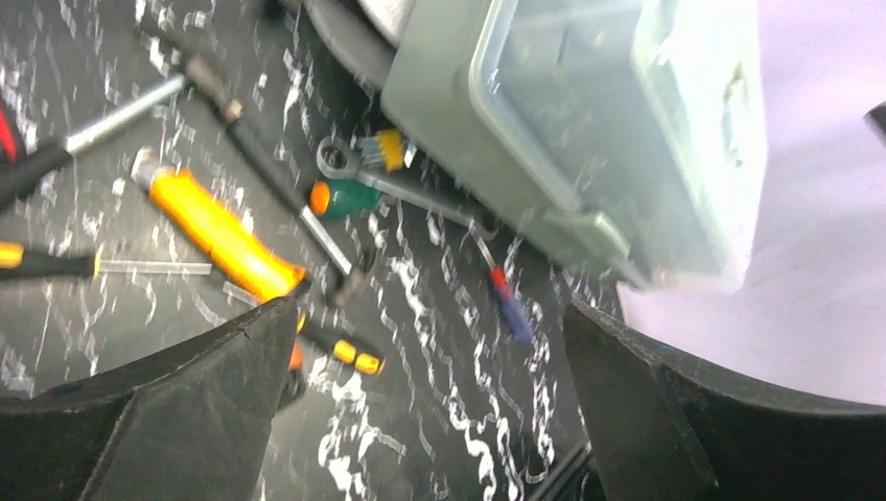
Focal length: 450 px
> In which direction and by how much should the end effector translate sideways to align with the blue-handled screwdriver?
right: 3.6 inches
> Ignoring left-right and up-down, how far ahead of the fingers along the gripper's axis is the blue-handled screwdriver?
8.2 inches
